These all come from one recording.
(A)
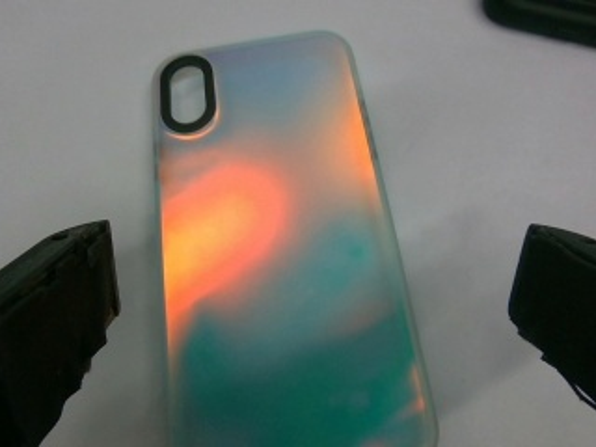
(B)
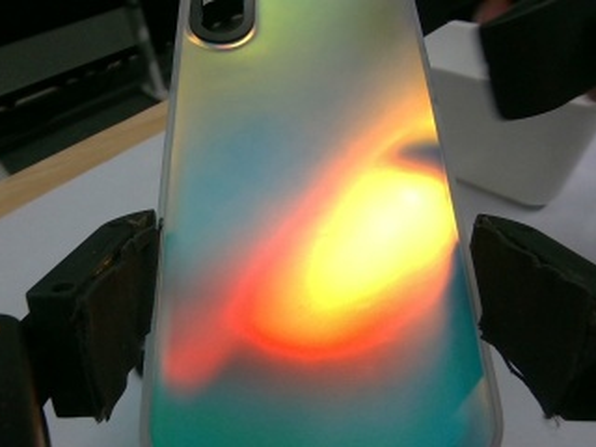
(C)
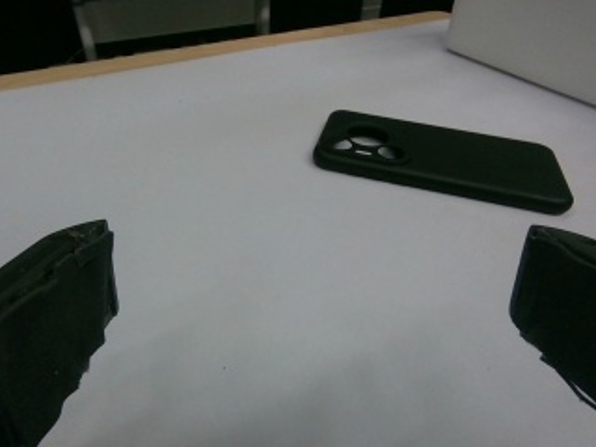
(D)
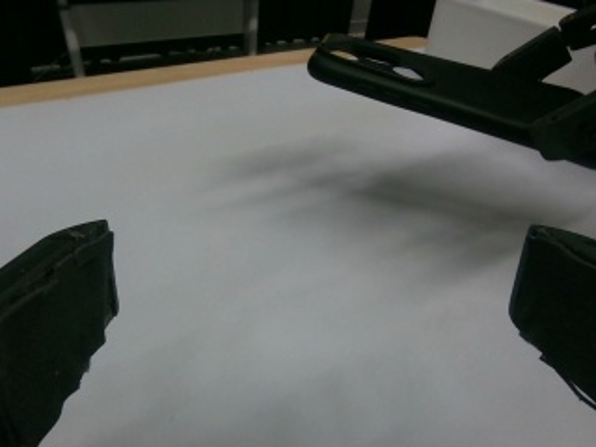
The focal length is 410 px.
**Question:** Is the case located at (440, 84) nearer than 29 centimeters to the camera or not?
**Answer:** yes

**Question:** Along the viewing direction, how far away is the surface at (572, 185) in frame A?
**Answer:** 14.1 centimeters

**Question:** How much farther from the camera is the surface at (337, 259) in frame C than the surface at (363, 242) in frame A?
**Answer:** 8.6 centimeters

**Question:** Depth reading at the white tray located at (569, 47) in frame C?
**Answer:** 38.0 centimeters

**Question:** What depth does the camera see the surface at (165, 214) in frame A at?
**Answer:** 12.9 centimeters

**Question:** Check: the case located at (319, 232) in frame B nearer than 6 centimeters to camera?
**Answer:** no

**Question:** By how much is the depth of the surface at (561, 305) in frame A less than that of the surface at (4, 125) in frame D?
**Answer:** 24.3 centimeters

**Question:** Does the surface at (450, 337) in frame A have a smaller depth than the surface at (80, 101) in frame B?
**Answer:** yes

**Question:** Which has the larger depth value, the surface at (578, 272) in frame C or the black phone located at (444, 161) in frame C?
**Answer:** the black phone located at (444, 161) in frame C

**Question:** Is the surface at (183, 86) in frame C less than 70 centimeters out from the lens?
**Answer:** yes

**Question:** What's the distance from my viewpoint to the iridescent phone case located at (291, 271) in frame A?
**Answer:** 12.4 centimeters

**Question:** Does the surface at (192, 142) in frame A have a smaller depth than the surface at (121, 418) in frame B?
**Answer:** yes

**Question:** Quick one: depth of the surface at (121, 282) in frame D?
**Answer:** 21.5 centimeters

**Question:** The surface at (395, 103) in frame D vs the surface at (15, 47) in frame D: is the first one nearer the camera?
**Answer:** yes

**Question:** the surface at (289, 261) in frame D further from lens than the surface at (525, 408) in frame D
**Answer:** yes

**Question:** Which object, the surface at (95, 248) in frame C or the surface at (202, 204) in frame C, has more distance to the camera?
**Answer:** the surface at (202, 204) in frame C

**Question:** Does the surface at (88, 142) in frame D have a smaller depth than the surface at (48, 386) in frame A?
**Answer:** no

